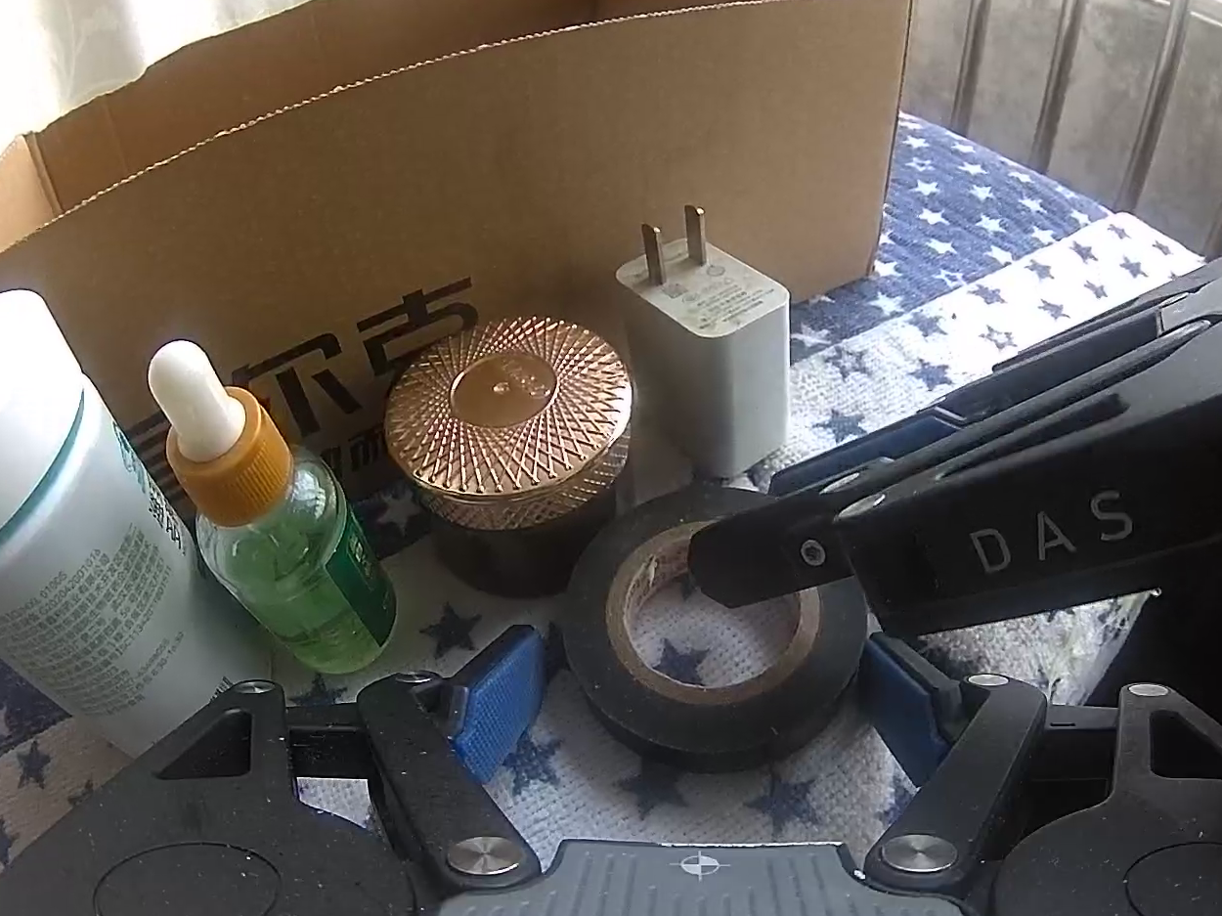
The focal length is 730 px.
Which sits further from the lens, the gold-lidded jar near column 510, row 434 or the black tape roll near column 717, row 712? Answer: the gold-lidded jar
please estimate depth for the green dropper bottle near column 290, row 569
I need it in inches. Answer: 5.0 in
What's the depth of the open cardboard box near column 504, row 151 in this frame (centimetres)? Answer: 17.1 cm
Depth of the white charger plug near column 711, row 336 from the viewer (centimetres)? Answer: 15.6 cm
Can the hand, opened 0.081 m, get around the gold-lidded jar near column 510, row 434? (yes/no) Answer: yes
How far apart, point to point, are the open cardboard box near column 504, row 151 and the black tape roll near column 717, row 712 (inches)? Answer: 5.6 in
